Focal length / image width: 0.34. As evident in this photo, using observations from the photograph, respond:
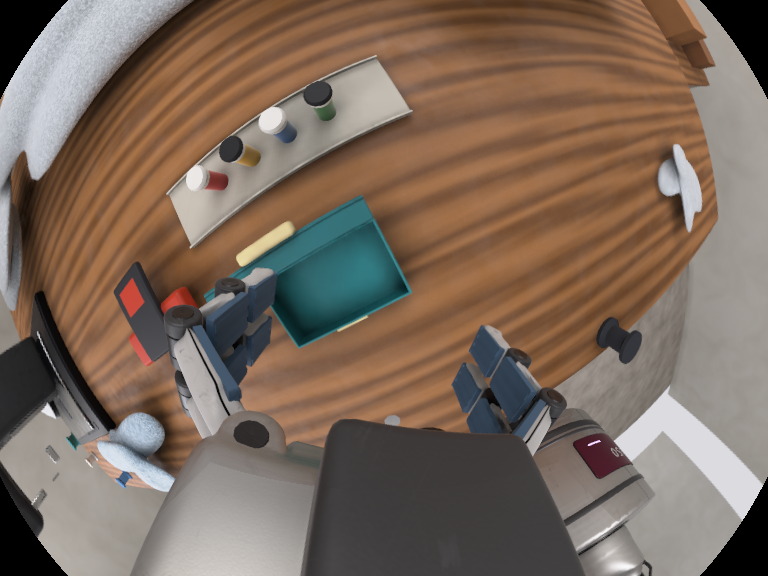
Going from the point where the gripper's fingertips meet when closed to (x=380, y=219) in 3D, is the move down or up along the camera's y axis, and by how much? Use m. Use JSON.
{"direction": "up", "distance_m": 0.104}

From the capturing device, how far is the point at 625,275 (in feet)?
1.03

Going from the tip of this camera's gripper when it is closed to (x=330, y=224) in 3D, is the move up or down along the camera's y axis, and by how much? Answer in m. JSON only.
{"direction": "up", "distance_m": 0.070}

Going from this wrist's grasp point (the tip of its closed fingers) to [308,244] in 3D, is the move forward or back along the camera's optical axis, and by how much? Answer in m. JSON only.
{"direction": "forward", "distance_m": 0.021}

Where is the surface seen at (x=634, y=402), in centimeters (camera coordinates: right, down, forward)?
(261.6, 119.6, 158.0)

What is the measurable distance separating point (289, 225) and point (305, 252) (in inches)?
0.86

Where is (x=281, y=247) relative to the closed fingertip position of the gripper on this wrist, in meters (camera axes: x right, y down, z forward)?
(-0.064, -0.056, 0.020)

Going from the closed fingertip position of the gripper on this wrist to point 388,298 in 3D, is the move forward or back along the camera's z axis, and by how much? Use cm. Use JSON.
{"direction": "forward", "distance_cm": 14.3}

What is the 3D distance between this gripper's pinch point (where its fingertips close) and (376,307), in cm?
13.5

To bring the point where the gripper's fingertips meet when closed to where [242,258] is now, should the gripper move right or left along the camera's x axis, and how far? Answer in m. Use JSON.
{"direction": "left", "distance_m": 0.093}

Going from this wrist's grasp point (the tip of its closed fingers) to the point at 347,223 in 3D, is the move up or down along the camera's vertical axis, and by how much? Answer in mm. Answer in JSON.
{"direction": "up", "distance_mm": 70}

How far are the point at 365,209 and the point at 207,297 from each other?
14.4 centimetres

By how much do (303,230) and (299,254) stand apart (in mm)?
17

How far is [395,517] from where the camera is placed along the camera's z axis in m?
0.02

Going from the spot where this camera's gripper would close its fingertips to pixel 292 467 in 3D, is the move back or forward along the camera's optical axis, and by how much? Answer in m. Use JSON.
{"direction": "back", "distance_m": 0.109}

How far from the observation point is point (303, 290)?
296 millimetres

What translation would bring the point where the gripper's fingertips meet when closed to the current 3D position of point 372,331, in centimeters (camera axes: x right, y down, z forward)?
(-0.8, 2.6, 17.1)

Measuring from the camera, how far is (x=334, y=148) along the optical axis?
25.0 cm

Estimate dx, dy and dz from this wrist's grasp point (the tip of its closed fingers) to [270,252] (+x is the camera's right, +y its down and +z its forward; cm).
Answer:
(-7.4, -5.3, 2.2)

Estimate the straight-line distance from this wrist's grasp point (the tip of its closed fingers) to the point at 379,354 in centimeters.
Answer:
19.0
